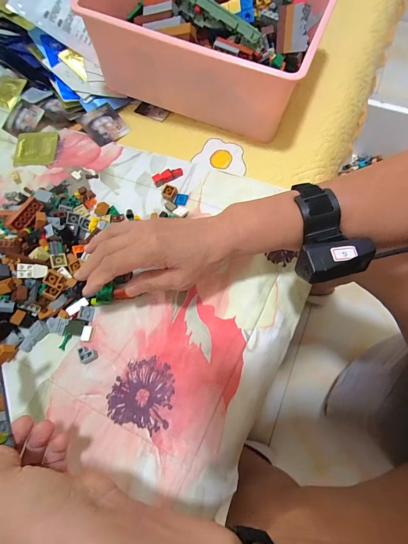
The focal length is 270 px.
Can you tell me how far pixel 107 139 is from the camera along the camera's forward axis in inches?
16.52

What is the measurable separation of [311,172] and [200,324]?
26.2 cm

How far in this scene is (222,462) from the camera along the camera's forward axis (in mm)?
259

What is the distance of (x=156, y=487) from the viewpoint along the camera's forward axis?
24.2 centimetres

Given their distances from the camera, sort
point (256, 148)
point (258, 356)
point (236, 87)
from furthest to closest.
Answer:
point (256, 148), point (236, 87), point (258, 356)

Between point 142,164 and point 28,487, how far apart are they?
1.205 ft

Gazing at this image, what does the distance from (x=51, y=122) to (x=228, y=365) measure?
1.504 feet

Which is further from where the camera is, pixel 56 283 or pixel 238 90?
pixel 238 90

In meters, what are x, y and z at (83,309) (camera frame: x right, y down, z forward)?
(-0.139, 0.043, 0.313)

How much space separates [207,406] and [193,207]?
23.6 cm

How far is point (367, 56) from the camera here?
19.12 inches

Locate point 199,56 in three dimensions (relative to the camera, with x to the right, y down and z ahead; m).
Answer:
(-0.005, -0.260, 0.328)

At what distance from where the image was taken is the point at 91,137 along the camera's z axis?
423mm

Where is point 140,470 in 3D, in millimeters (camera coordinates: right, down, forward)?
(-58, 182, 249)

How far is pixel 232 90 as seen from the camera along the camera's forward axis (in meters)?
0.357

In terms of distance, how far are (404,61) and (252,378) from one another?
155.9cm

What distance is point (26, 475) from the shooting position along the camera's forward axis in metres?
0.168

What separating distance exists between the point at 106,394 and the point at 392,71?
1571 millimetres

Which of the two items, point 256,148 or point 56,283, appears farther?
point 256,148

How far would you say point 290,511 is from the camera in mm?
253

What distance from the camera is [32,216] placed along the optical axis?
343 mm

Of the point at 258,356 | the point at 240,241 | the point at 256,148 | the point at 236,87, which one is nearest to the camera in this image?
the point at 240,241

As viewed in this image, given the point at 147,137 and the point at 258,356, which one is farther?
the point at 147,137
